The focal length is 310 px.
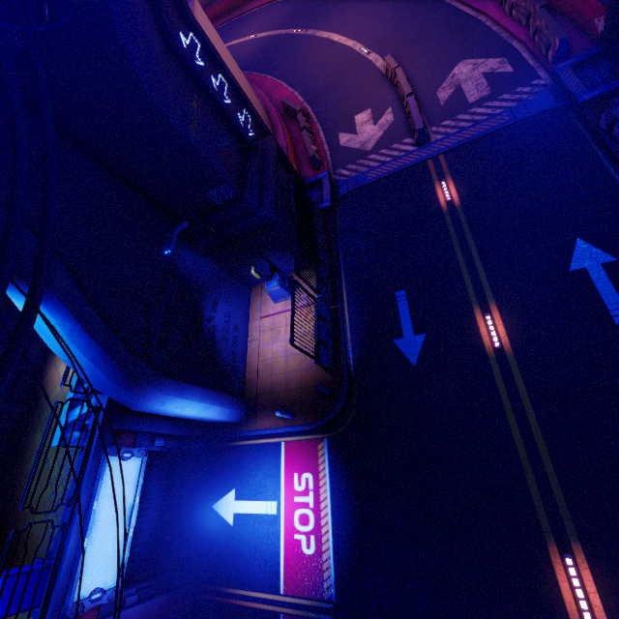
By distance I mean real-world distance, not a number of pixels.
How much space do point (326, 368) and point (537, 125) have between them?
488 inches

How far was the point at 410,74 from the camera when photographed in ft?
54.6

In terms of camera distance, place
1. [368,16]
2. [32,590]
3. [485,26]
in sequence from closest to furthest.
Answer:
[32,590] → [485,26] → [368,16]

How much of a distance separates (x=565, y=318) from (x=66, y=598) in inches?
598

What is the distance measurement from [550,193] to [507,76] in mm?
6861

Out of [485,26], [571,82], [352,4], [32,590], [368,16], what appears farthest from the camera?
[352,4]

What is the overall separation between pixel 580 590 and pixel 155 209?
51.7ft

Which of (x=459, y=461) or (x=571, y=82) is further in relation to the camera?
(x=571, y=82)

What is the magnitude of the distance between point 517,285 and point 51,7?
13.7m

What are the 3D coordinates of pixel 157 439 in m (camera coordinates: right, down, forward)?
(-5.47, 4.67, 11.12)

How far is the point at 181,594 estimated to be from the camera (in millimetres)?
10250

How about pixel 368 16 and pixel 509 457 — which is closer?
pixel 509 457

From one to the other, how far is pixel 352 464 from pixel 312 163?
1445 centimetres

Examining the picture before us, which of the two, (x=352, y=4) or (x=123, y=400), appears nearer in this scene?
(x=123, y=400)

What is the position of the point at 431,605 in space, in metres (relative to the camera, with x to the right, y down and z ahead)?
(3.12, 7.55, 7.89)

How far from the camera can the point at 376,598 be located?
846 cm

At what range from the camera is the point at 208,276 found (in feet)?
42.1

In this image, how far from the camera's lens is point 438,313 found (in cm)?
1079

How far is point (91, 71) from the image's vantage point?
746cm

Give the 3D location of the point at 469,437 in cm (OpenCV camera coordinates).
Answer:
(462, 370, 894)

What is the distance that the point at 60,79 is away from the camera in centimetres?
761

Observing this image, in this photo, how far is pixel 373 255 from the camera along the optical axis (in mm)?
13039

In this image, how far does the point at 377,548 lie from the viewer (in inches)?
350
